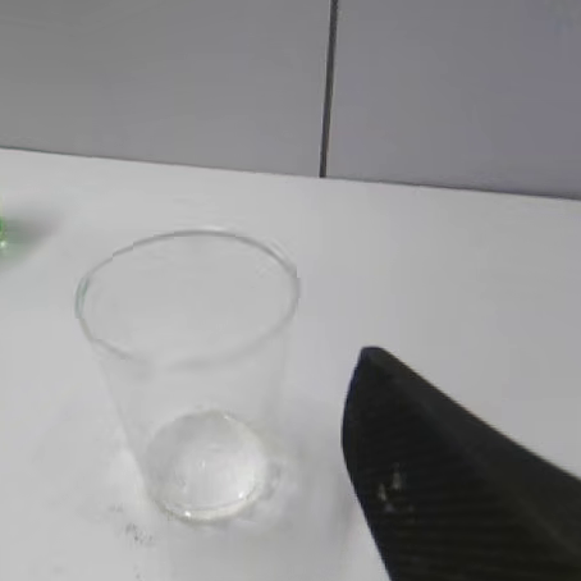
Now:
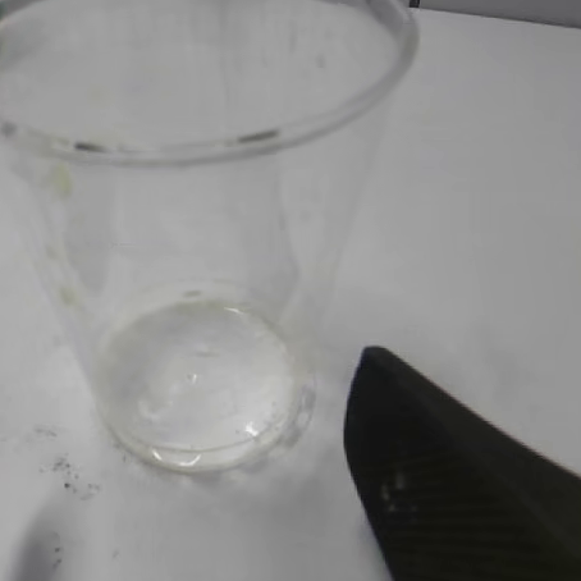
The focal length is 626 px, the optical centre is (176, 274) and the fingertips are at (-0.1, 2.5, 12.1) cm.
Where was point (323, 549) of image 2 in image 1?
[296, 559]
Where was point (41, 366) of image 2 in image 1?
[106, 466]
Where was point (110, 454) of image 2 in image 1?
[159, 517]
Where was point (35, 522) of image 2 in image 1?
[121, 565]
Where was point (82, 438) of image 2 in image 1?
[140, 509]
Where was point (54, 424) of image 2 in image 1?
[121, 503]
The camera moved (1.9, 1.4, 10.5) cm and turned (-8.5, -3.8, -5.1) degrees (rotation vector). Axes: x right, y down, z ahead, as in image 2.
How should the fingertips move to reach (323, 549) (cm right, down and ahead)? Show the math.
Same point in image 1: (296, 559)
Lens distortion: small
Corrected for the turn = (296, 559) rotated by (8.5, 3.8, 5.1) degrees = (311, 467)
Shift in y = 467 - 549 = -82 px
Pixels from centre = 467 - 274 = 193 px
Depth = (focal length · move down - pixels from centre · move ahead) / shift = (626 · 1.4 - 193 · 10.5) / (-82) = (876.4 - 2026.5) / (-82) = -1150.1 / (-82) = 14.0 cm
Right of the camera = (x - centre x) · depth / focal length = (323 - 176) · 14.0 / 626 = 3.3 cm
Down from the camera = (y - centre y) · depth / focal length = (549 - 274) · 14.0 / 626 = 6.2 cm
Offset = (right, down, depth) - fingertips = (3.3, 6.2, 14.0) - (-0.1, 2.5, 12.1) = (3.4, 3.7, 1.9) cm
Between the fingers? no
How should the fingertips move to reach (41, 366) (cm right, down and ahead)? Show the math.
Same point in image 1: (106, 466)
Lens distortion: small
Corrected for the turn = (106, 466) rotated by (8.5, 3.8, 5.1) degrees = (137, 363)
Shift in x = 137 - 41 = 96 px
Pixels from centre = 137 - 176 = -39 px
Depth = (focal length · move right - pixels from centre · move ahead) / shift = (626 · 1.9 - (-39) · 10.5) / 96 = (1189.4 - (-409.5)) / 96 = 1598.9 / 96 = 16.7 cm
Right of the camera = (x - centre x) · depth / focal length = (41 - 176) · 16.7 / 626 = -3.6 cm
Down from the camera = (y - centre y) · depth / focal length = (366 - 274) · 16.7 / 626 = 2.5 cm
Offset = (right, down, depth) - fingertips = (-3.6, 2.5, 16.7) - (-0.1, 2.5, 12.1) = (-3.5, 0.0, 4.6) cm
Between the fingers? no
